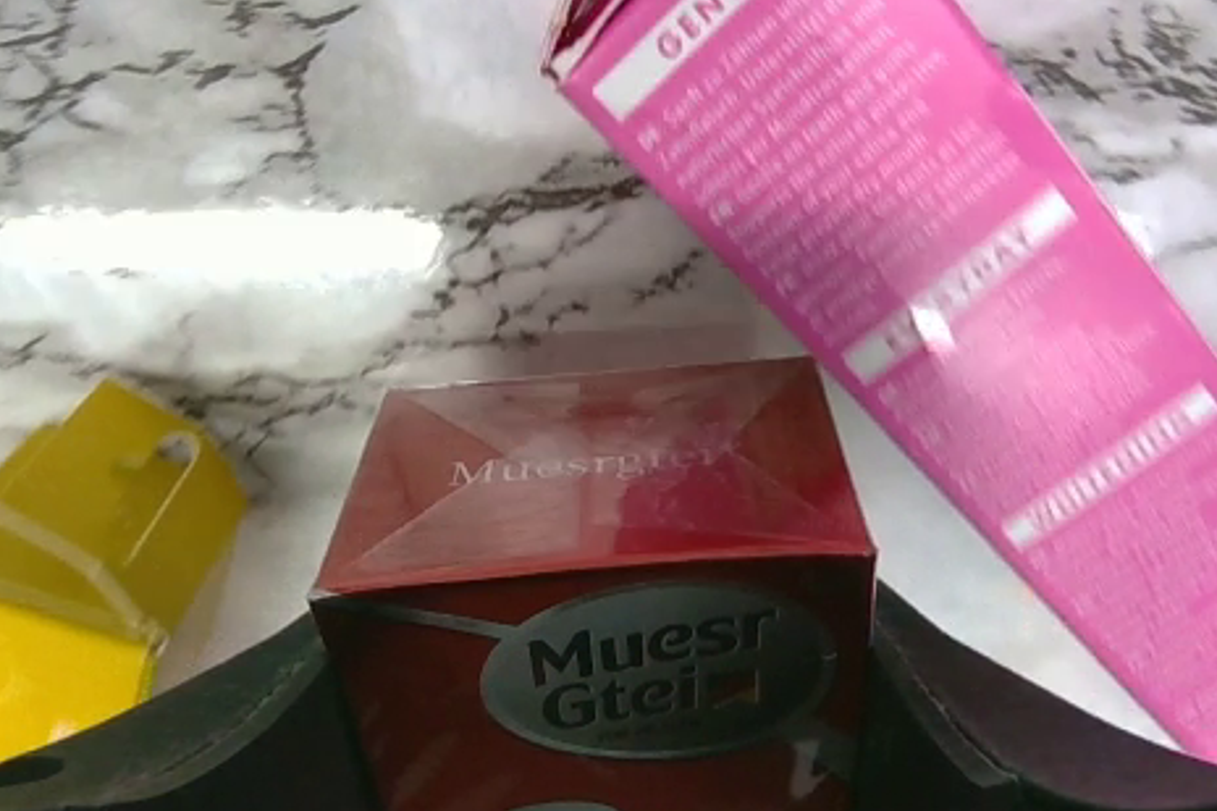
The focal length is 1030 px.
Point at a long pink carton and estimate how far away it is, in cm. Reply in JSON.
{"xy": [756, 35], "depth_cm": 9.3}
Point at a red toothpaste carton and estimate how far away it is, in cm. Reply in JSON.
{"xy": [594, 594], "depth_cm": 10.1}
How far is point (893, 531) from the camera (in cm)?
16.6
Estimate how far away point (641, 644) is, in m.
0.104
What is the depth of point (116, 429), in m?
0.145
